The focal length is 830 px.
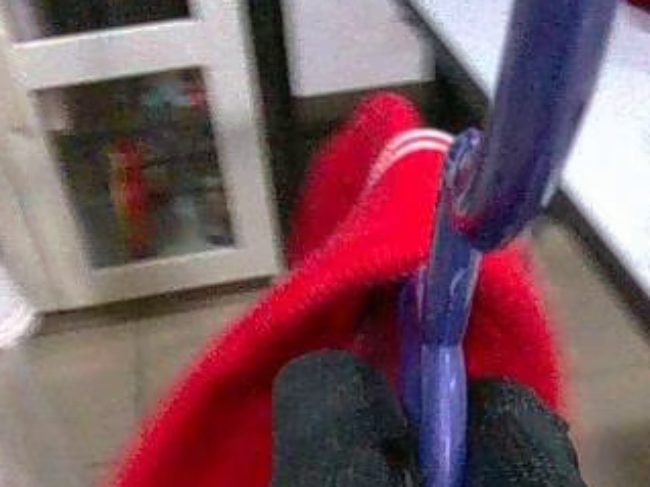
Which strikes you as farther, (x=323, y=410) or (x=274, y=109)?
(x=274, y=109)

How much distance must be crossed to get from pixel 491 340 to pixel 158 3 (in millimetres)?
1091

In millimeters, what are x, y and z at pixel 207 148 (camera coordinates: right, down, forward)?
(-170, -136, 1226)

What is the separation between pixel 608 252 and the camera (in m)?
0.278

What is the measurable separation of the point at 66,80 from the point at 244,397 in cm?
108.8

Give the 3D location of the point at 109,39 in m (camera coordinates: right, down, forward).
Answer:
(-0.275, -0.258, 1.094)

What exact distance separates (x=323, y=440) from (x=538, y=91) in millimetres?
34

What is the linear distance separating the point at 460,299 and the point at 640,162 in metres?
0.261

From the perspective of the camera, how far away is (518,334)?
0.103 m

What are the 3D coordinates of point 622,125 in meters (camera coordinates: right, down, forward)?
(0.123, -0.048, 0.343)

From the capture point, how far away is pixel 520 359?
0.105 metres

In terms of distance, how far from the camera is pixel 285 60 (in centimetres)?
71.0

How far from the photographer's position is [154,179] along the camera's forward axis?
1.246 metres

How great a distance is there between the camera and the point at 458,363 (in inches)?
3.25

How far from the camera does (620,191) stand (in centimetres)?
30.0

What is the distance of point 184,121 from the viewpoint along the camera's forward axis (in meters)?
1.199

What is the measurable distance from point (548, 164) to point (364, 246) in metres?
0.042

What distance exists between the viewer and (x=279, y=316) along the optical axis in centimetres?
10.1
